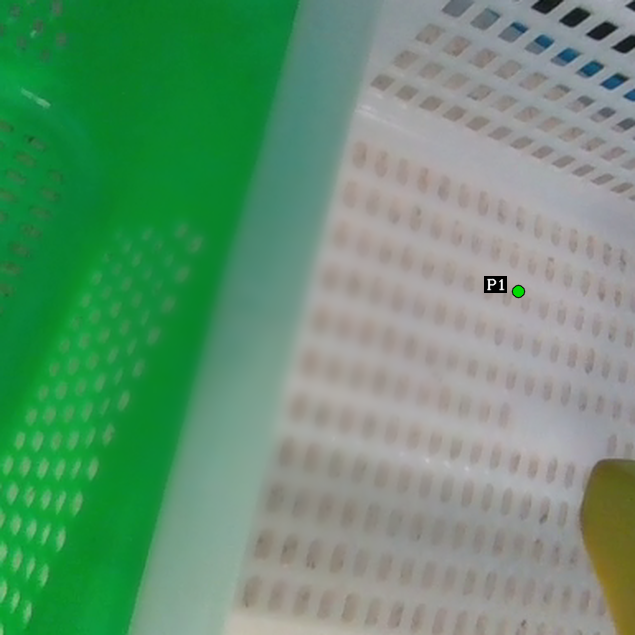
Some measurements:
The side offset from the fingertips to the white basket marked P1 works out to 103mm right.
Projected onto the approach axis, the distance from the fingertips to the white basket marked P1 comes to 158mm.
